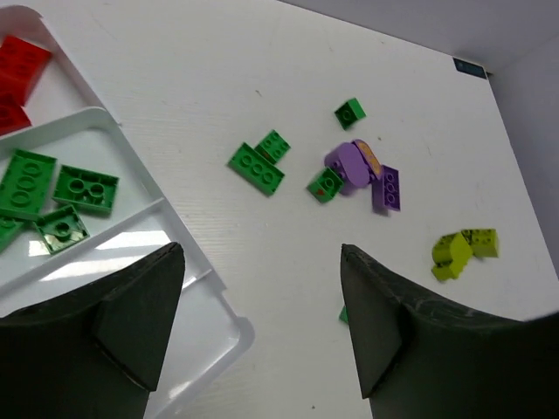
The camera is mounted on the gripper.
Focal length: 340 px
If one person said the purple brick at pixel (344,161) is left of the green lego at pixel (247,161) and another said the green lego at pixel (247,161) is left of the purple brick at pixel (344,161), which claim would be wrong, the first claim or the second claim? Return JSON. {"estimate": "the first claim"}
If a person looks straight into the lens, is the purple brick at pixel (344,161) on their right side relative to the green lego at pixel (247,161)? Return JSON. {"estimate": "no"}
